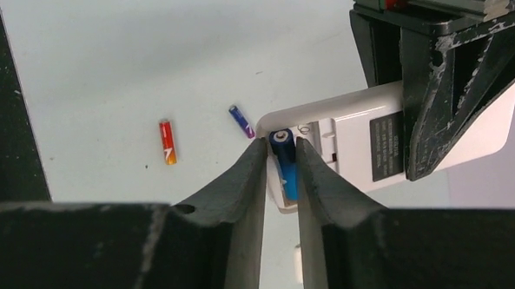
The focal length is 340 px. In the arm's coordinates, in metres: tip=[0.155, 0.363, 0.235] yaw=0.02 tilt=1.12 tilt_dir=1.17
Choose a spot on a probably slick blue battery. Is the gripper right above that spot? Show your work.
Probably slick blue battery: pixel (282, 143)
Spot straight below the gripper: (279, 143)
Gap right in the picture ≈ 0.000 m
Gap up in the picture ≈ 0.000 m
Picture right, in the arm's axes = (cos(yaw), sin(yaw)) = (cos(0.02), sin(0.02)) = (1.000, 0.020)
Picture up, in the arm's axes = (-sin(yaw), cos(yaw)) = (-0.020, 1.000)
Move = gap right × picture right + gap up × picture up = 0.000 × (1.000, 0.020) + 0.000 × (-0.020, 1.000) = (0.000, 0.000) m
Goal = tip + move = (0.155, 0.363) + (0.000, 0.000) = (0.155, 0.363) m
Length of the move = √(0.000² + 0.000²) = 0.000 m
Lined up (within 0.02 m)? 0.000 < 0.02, so yes
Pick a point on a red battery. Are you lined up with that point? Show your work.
Red battery: pixel (170, 159)
Spot straight below the gripper: (279, 143)
Gap right in the picture ≈ 0.042 m, ignoring height (the point only appears left of the landing spot because of the viewpoint)
Gap up in the picture ≈ -0.024 m
Picture right, in the arm's axes = (cos(yaw), sin(yaw)) = (cos(0.02), sin(0.02)) = (1.000, 0.020)
Picture up, in the arm's axes = (-sin(yaw), cos(yaw)) = (-0.020, 1.000)
Move = gap right × picture right + gap up × picture up = 0.042 × (1.000, 0.020) + (-0.024) × (-0.020, 1.000) = (0.042, -0.023) m
Goal = tip + move = (0.155, 0.363) + (0.042, -0.023) = (0.197, 0.340) m
Length of the move = √(0.042² + (-0.023)²) = 0.048 m
Lined up (within 0.02 m)? 0.048 ≥ 0.02, so no
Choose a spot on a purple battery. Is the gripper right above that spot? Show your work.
Purple battery: pixel (238, 115)
Spot straight below the gripper: (279, 143)
Gap right in the picture ≈ 0.120 m, ignoring height (the point only appears left of the landing spot because of the viewpoint)
Gap up in the picture ≈ 0.023 m
Picture right, in the arm's axes = (cos(yaw), sin(yaw)) = (cos(0.02), sin(0.02)) = (1.000, 0.020)
Picture up, in the arm's axes = (-sin(yaw), cos(yaw)) = (-0.020, 1.000)
Move = gap right × picture right + gap up × picture up = 0.120 × (1.000, 0.020) + 0.023 × (-0.020, 1.000) = (0.120, 0.025) m
Goal = tip + move = (0.155, 0.363) + (0.120, 0.025) = (0.275, 0.388) m
Length of the move = √(0.120² + 0.025²) = 0.123 m
Lined up (within 0.02 m)? 0.123 ≥ 0.02, so no
